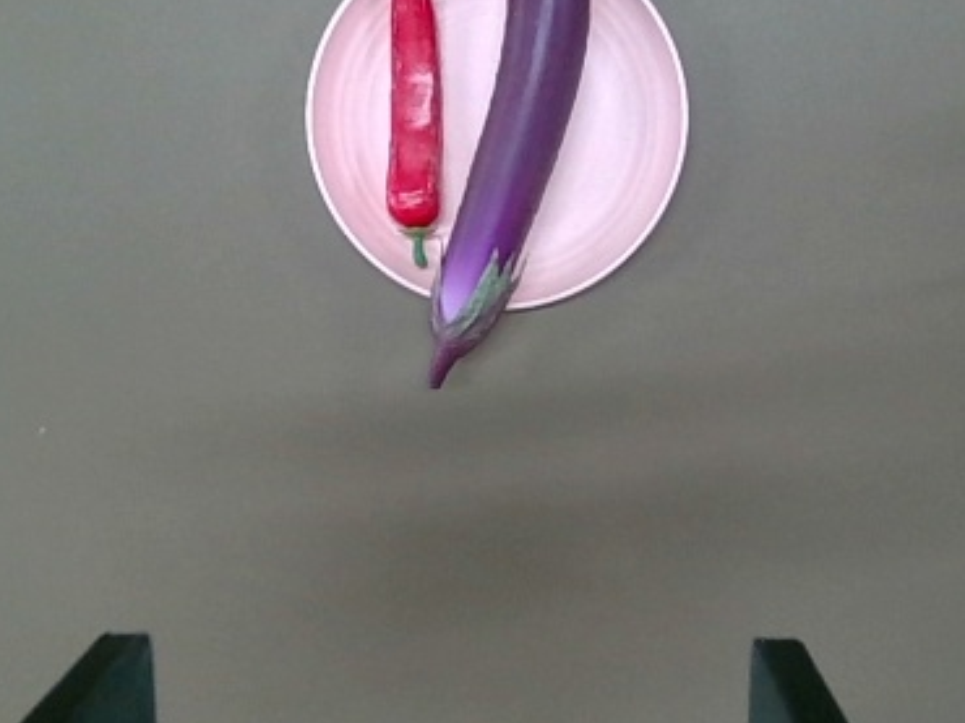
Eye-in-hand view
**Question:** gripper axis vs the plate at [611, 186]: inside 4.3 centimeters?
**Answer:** Nope

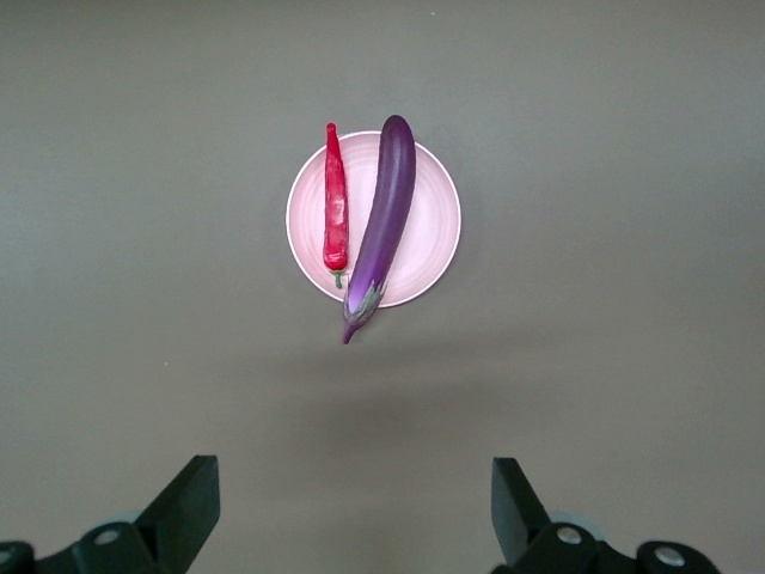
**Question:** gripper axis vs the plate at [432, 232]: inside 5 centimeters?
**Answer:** Nope

